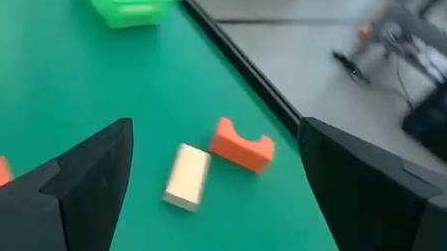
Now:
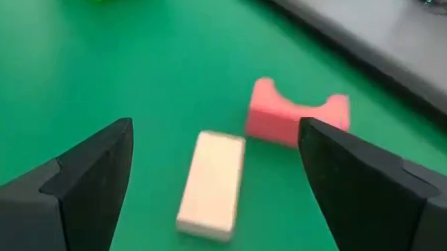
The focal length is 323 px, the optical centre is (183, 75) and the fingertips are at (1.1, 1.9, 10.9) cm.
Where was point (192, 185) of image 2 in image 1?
[175, 173]
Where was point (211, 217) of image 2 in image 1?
[186, 194]
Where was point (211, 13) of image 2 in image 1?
[193, 59]
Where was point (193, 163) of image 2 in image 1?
[176, 160]
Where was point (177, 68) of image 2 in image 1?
[165, 97]
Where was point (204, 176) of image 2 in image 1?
[184, 170]
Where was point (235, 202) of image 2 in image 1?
[201, 189]
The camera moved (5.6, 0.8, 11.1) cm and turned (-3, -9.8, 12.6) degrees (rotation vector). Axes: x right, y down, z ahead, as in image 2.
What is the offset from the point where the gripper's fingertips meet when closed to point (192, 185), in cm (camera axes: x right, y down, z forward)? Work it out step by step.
Match in image 1: (175, 173)
Lens distortion: small
Corrected for the turn = (175, 173) rotated by (3, 9.8, -12.6) degrees = (250, 150)
Shift in x = 250 - 192 = 58 px
Pixels from centre = 250 - 183 = 67 px
Depth = (focal length × move right - pixels from centre × move ahead) / shift = (323 × 5.6 - 67 × 11.1) / 58 = (1808.8 - 743.7) / 58 = 1065.1 / 58 = 18.4 cm
Right of the camera = (x - centre x) × depth / focal length = (192 - 183) × 18.4 / 323 = 0.5 cm
Down from the camera = (y - centre y) × depth / focal length = (185 - 75) × 18.4 / 323 = 6.3 cm
Offset = (right, down, depth) - fingertips = (0.5, 6.3, 18.4) - (1.1, 1.9, 10.9) = (-0.6, 4.4, 7.5) cm
Between the fingers? no
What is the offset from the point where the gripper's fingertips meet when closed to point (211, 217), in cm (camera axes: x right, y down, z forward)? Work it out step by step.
Match in image 1: (186, 194)
Lens distortion: small
Corrected for the turn = (186, 194) rotated by (3, 9.8, -12.6) degrees = (265, 168)
Shift in x = 265 - 211 = 54 px
Pixels from centre = 265 - 183 = 82 px
Depth = (focal length × move right - pixels from centre × move ahead) / shift = (323 × 5.6 - 82 × 11.1) / 54 = (1808.8 - 910.2) / 54 = 898.6 / 54 = 16.6 cm
Right of the camera = (x - centre x) × depth / focal length = (211 - 183) × 16.6 / 323 = 1.4 cm
Down from the camera = (y - centre y) × depth / focal length = (217 - 75) × 16.6 / 323 = 7.3 cm
Offset = (right, down, depth) - fingertips = (1.4, 7.3, 16.6) - (1.1, 1.9, 10.9) = (0.3, 5.4, 5.7) cm
Between the fingers? no
